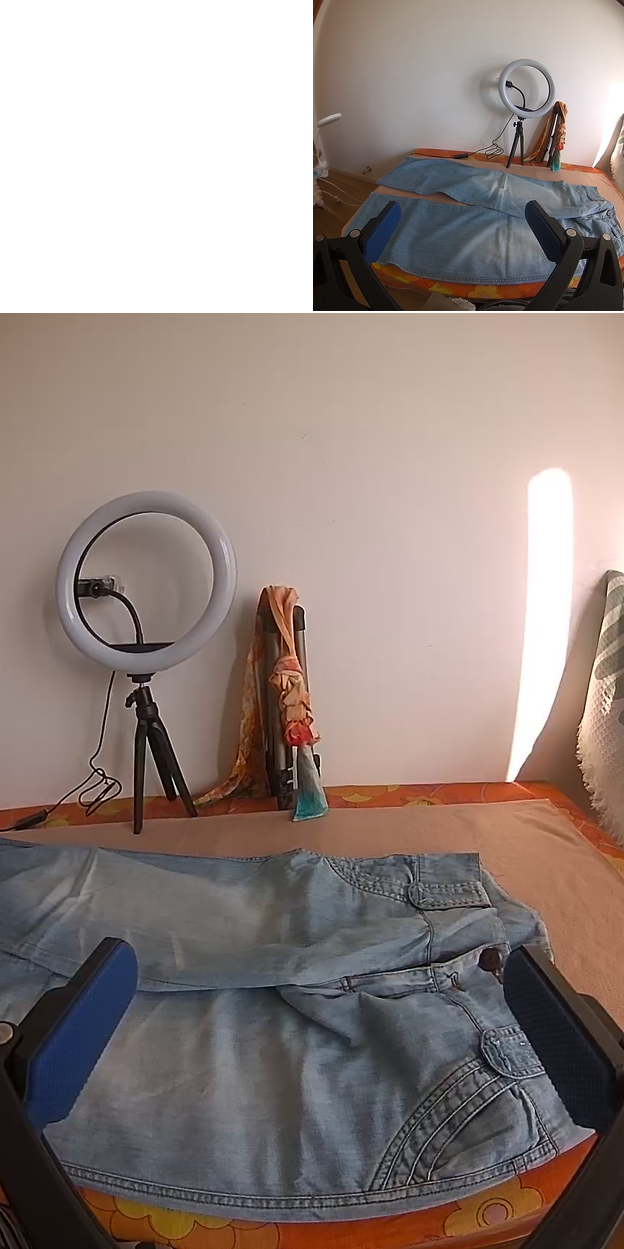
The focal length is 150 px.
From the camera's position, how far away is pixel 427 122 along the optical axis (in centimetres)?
73.4

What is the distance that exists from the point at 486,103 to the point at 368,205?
2.126ft

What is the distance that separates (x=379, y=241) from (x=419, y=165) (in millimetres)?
576

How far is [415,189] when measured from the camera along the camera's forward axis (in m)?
0.473

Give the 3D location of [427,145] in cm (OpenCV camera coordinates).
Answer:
(-22.9, -5.8, 79.5)

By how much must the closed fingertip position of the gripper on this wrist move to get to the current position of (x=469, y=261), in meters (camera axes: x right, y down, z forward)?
(0.010, 0.200, 0.139)

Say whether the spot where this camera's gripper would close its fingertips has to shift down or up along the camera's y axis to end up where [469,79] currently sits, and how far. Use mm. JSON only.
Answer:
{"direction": "up", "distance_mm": 389}

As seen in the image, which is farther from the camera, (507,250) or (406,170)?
(406,170)

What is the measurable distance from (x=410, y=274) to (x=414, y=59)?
0.836 m

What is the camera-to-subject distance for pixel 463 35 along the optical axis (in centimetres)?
51.2

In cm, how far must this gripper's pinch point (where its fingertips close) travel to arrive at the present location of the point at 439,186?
38.9

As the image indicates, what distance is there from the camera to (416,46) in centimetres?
55.0

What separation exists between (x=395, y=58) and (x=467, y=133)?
22.65 inches

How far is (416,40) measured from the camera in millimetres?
534

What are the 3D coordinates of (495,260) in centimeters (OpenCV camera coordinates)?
(6.6, 24.0, 27.1)

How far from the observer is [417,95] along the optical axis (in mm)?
674

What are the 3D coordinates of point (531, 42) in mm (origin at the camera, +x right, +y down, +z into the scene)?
(298, -527, 487)

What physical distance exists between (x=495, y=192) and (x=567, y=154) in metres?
0.550

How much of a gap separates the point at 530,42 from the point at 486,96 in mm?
364

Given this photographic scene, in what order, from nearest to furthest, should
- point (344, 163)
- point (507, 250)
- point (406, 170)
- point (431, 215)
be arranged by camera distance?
point (507, 250) → point (431, 215) → point (406, 170) → point (344, 163)

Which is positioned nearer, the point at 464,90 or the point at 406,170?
the point at 406,170

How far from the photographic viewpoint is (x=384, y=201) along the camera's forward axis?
0.405 metres

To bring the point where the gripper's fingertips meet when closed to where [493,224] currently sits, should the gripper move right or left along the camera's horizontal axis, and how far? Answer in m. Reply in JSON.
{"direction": "right", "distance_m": 0.073}

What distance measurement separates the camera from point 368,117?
0.754 meters

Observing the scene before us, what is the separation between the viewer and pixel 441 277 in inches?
8.85

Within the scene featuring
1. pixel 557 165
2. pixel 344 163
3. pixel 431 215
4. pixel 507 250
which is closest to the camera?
pixel 507 250

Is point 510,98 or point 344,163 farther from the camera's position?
point 344,163
